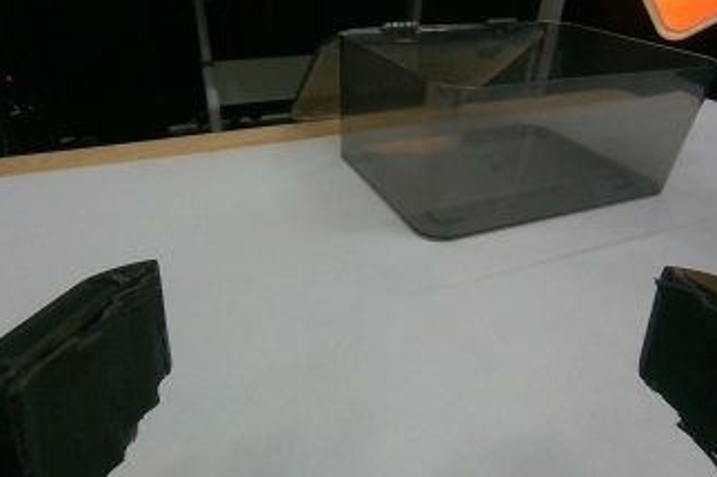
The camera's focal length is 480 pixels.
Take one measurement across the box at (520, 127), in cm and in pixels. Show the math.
Actual size ≈ 25.5 cm
Endpoints: (343, 135), (692, 121)
Apparent size = √((692 − 343)² + (135 − 121)²) = 349 px
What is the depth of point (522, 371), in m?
0.226
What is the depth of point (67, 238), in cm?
30.4
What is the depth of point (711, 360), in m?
0.073
